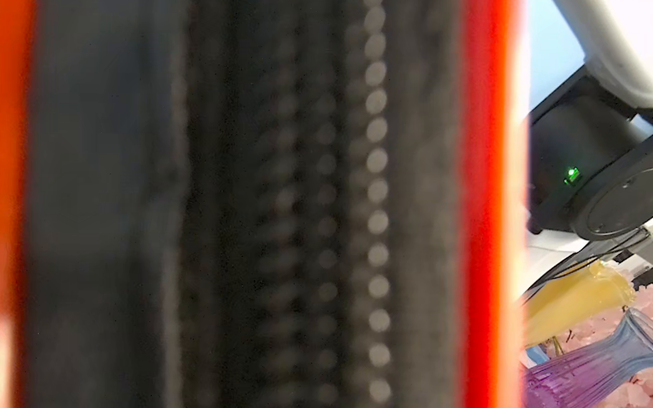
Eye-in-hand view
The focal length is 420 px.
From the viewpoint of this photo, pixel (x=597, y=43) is 28 cm away.
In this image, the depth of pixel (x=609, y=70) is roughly 29 cm.
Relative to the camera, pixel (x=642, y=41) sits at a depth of 27 cm.
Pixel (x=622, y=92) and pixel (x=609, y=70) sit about 2 cm from each other.
